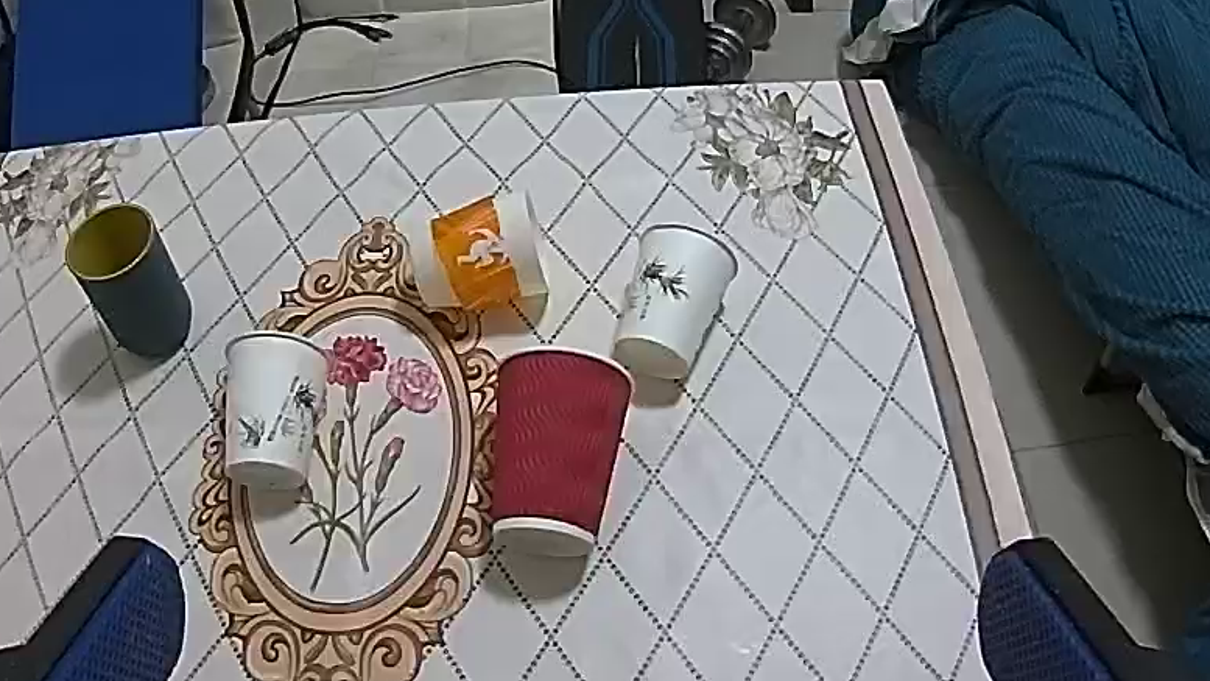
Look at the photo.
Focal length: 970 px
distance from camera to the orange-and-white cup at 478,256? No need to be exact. 66 cm.
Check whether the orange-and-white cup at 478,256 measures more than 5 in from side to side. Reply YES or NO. NO.
